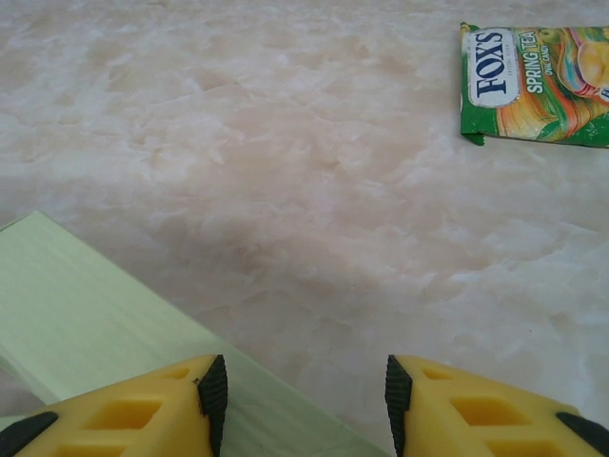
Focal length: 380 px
Operator: Does the green candy packet @ (x=536, y=83) fall inside the left half of the frame?
Robot: no
Operator: If this photo were rotated a quarter turn clockwise, which part would the green candy packet @ (x=536, y=83) end up in, top or bottom?
Robot: bottom
